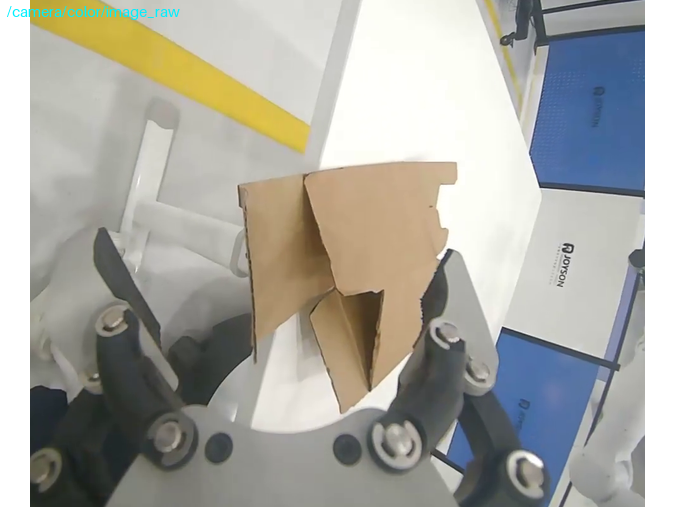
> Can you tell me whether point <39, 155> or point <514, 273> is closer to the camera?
point <39, 155>
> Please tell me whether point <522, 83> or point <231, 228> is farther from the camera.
point <522, 83>
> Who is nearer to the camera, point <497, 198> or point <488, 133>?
point <488, 133>
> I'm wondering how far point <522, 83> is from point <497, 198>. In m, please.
3.381
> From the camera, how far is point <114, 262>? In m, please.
0.089
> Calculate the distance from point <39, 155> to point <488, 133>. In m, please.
0.730
